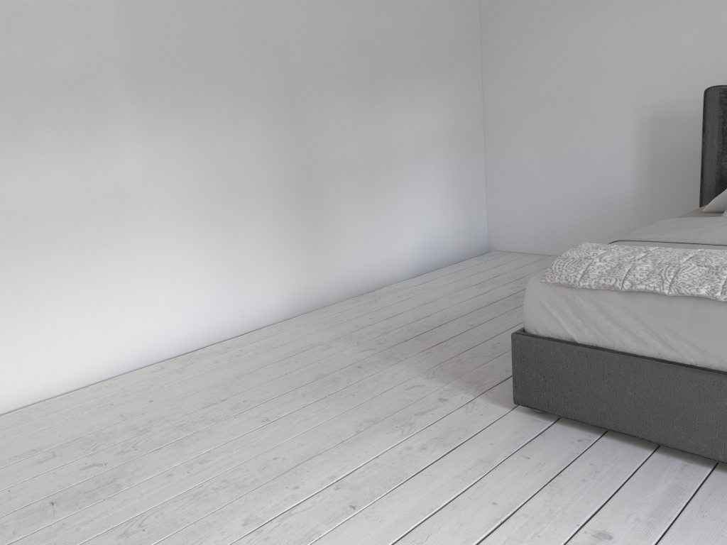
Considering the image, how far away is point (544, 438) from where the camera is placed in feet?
7.11

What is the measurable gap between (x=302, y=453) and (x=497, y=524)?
2.44 feet

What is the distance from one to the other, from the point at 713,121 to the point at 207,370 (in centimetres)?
304

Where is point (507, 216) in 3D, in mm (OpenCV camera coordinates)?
(1186, -445, 5167)

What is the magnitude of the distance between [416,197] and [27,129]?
2.65 meters

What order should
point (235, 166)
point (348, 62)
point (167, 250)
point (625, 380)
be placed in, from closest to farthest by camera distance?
point (625, 380) < point (167, 250) < point (235, 166) < point (348, 62)

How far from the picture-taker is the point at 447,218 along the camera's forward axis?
4928mm

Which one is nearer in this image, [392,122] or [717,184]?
[717,184]

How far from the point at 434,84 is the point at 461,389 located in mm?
2777

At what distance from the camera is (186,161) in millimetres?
3302

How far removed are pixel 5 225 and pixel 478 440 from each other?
217 centimetres

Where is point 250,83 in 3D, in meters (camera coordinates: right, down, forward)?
(-0.64, -1.05, 3.53)

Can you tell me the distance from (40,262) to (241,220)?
1.09 metres

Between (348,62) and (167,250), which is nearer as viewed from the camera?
(167,250)

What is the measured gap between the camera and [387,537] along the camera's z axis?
1.71 metres

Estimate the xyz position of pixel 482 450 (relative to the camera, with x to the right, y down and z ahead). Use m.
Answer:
(0.40, 0.61, 2.12)

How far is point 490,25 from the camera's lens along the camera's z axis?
194 inches

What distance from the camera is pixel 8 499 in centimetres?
206

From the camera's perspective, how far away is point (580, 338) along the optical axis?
6.97ft

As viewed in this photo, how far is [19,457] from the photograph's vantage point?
2.34 meters

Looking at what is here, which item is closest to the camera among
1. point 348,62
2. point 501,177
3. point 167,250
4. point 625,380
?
point 625,380

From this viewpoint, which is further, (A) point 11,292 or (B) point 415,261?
(B) point 415,261

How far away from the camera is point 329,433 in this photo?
232cm
